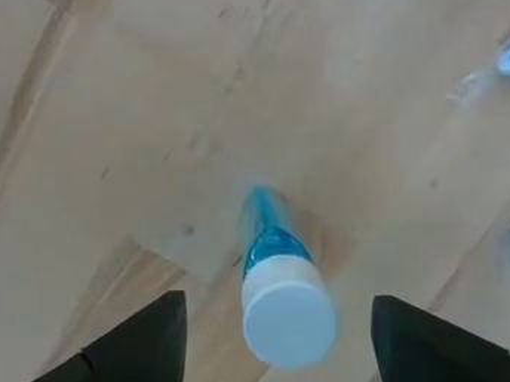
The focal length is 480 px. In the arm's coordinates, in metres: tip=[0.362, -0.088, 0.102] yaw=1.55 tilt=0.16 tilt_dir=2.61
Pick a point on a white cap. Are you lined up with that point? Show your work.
White cap: pixel (289, 320)
Spot straight below the gripper: (281, 314)
Offset right in the picture: about 0.000 m
Offset up in the picture: about 0.002 m
Picture right, in the arm's axes = (cos(yaw), sin(yaw)) = (cos(1.55), sin(1.55)) = (0.021, 1.000)
Picture up, in the arm's axes = (-sin(yaw), cos(yaw)) = (-1.000, 0.021)
Move = offset right * picture right + offset up * picture up = 0.000 * (0.021, 1.000) + 0.002 * (-1.000, 0.021) = (-0.002, 0.000) m
New position = tip + move = (0.362, -0.088) + (-0.002, 0.000) = (0.360, -0.088) m
Length of the move = sqrt((-0.002)^2 + 0.000^2) = 0.002 m
Lined up (within 0.02 m)? 0.002 < 0.02, so yes
